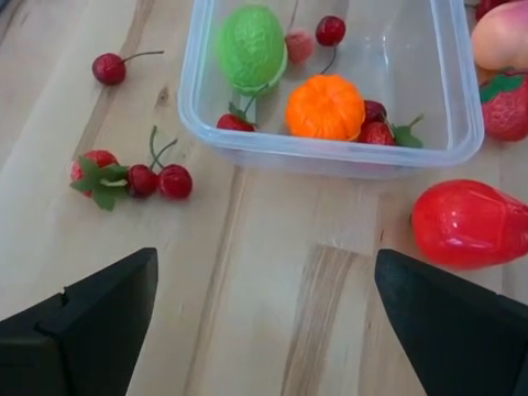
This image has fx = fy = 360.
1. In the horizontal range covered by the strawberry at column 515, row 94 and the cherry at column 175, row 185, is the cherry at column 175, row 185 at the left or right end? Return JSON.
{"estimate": "left"}
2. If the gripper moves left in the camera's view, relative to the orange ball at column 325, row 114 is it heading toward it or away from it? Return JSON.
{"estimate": "away from it"}
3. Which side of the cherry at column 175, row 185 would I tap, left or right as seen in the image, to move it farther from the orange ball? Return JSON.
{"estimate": "right"}
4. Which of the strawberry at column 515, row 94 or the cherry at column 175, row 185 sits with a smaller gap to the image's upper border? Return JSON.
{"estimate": "the strawberry"}
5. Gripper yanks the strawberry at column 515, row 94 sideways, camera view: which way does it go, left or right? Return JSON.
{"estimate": "left"}
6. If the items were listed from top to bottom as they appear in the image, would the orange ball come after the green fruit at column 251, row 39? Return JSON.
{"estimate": "yes"}
